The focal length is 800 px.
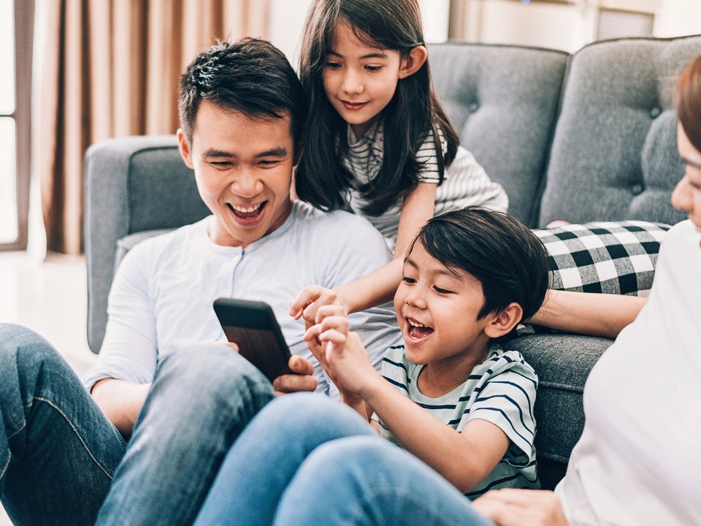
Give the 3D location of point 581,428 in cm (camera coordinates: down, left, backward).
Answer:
(23, -32, -111)

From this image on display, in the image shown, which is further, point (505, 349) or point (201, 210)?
point (201, 210)

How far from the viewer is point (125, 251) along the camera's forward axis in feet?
6.85

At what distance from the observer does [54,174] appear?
12.4 feet

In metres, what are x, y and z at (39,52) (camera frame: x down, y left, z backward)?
(-0.98, 1.45, -3.74)

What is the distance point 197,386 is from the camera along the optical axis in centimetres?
88

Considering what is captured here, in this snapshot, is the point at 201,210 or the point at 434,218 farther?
the point at 201,210

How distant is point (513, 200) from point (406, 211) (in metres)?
0.56

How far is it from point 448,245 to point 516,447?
0.29 meters

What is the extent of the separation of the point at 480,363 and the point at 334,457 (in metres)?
0.48

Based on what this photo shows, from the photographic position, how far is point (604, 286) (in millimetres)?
1326

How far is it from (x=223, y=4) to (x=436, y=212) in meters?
2.79

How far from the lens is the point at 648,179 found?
5.70 ft

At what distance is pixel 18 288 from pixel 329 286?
7.73 ft

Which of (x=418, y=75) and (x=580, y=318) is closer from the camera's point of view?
(x=580, y=318)

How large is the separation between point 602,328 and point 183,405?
2.17 feet

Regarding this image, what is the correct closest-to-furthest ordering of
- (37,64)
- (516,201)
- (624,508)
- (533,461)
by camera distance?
(624,508) → (533,461) → (516,201) → (37,64)

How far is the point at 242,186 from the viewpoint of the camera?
1.27m

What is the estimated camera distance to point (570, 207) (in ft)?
5.97

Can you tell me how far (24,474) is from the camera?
1020 millimetres

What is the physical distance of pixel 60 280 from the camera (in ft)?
11.4

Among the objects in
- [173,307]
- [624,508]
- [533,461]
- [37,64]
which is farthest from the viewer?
[37,64]

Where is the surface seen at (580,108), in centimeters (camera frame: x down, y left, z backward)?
(-35, -52, -183)
